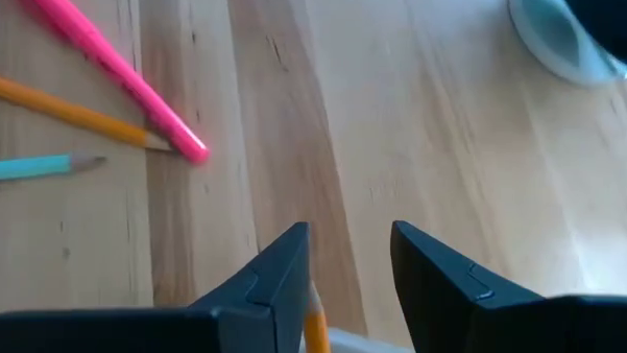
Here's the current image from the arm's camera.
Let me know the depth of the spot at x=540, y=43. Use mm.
about 223 millimetres
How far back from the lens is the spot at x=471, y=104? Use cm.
about 20.6 centimetres
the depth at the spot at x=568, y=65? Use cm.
about 22.3 centimetres
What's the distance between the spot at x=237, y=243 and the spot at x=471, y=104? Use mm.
about 159 millimetres
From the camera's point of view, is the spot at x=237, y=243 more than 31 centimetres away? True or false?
false
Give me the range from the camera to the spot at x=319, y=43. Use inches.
about 7.5 inches
